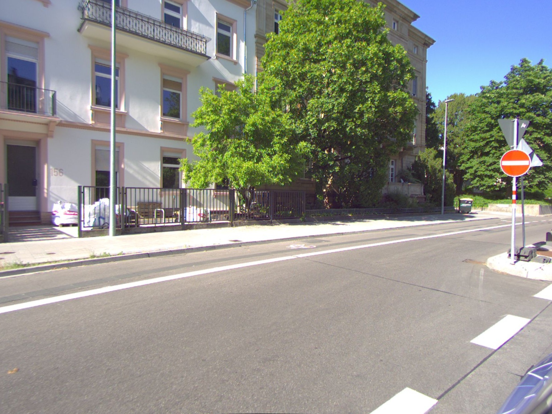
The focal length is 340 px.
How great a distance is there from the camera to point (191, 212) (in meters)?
15.6

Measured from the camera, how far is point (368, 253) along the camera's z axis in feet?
30.2

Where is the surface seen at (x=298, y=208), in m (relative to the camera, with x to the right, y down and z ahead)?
(1.19, 0.07, 17.77)

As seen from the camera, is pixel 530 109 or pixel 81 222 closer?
pixel 81 222

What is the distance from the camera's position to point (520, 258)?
27.6ft

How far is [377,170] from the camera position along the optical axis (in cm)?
2206

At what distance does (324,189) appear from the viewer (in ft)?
64.2

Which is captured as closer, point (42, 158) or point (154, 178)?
point (42, 158)

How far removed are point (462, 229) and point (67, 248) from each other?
52.5 ft

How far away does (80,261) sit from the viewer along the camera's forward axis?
7026 millimetres

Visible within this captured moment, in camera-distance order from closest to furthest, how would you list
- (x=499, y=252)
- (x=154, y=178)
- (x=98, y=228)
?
(x=499, y=252) → (x=98, y=228) → (x=154, y=178)

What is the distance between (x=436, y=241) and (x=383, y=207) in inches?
410

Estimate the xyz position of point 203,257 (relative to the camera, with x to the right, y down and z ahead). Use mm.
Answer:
(-1718, 1157, 8029)

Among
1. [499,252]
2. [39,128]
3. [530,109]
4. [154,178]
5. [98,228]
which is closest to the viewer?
[499,252]

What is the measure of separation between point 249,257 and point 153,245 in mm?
2794

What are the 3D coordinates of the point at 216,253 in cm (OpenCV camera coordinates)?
(-152, 114, 872)

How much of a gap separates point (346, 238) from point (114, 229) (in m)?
7.83

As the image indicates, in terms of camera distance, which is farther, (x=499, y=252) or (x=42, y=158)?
(x=42, y=158)

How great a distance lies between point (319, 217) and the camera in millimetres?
17788

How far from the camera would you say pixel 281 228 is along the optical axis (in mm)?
13622

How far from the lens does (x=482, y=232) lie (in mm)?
15272

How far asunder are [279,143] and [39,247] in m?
8.96

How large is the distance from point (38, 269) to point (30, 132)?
9360mm
